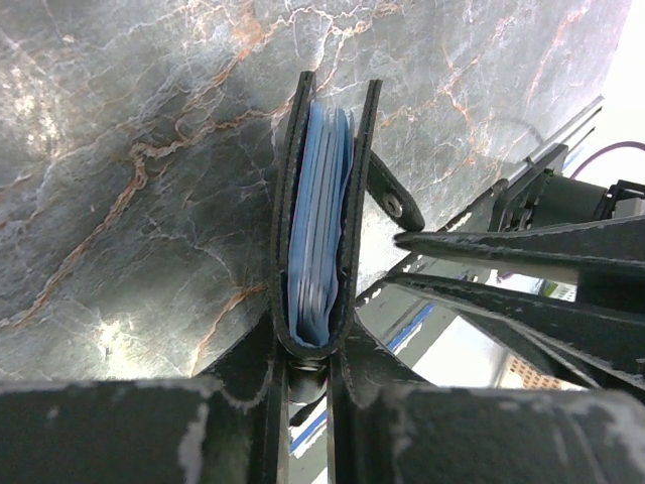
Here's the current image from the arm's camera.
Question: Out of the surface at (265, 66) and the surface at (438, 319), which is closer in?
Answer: The surface at (265, 66)

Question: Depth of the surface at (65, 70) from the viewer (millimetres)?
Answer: 89 millimetres

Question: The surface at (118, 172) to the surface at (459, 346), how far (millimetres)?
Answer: 423 millimetres

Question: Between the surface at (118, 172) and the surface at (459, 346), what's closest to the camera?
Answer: The surface at (118, 172)

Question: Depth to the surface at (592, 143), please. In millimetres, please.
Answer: 672 millimetres

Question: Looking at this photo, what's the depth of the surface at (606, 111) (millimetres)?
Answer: 641 millimetres

